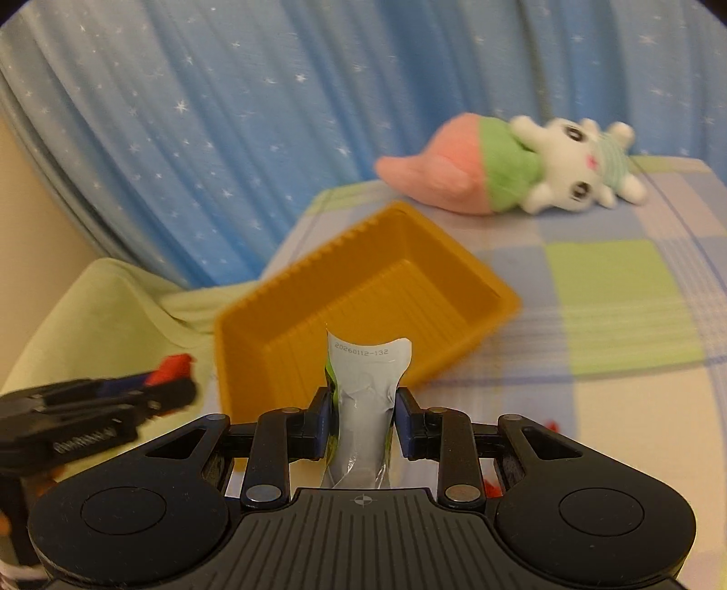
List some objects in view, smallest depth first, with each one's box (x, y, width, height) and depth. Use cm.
1. red object: [144, 354, 49, 32]; 19.7 cm
2. plush toy: [375, 113, 272, 101]; 35.5 cm
3. orange plastic tray: [215, 202, 305, 220]; 40.9 cm
4. light green cloth: [1, 259, 254, 185]; 95.3 cm

